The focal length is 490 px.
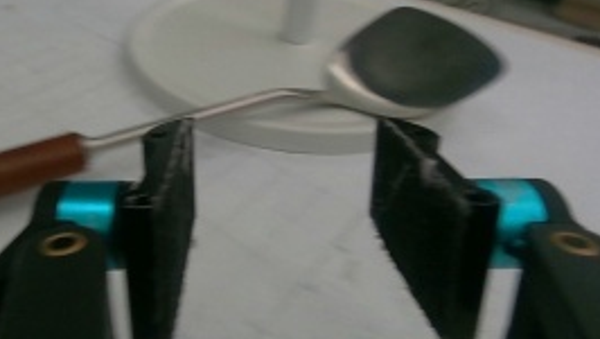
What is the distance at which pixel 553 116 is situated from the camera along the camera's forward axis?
0.295 meters

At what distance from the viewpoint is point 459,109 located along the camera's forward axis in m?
0.287

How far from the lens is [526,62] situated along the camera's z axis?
0.351 metres

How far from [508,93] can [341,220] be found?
6.49 inches

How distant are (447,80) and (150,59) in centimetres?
15.8

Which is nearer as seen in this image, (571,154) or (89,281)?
(89,281)

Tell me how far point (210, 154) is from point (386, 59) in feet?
0.358

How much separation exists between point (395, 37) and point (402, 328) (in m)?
0.166

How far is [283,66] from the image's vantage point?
27.8 centimetres

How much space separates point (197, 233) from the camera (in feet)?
0.611

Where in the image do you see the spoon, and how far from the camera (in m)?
(95, 145), 0.194 m

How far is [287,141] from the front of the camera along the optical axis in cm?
23.1

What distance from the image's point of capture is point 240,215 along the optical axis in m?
0.197

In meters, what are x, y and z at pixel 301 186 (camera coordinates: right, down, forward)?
(0.000, 0.007, 0.216)

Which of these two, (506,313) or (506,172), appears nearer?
(506,313)

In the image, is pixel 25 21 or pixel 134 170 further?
pixel 25 21

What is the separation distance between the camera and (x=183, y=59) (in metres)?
0.269

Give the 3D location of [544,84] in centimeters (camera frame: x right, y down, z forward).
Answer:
(15.1, -5.3, 32.5)
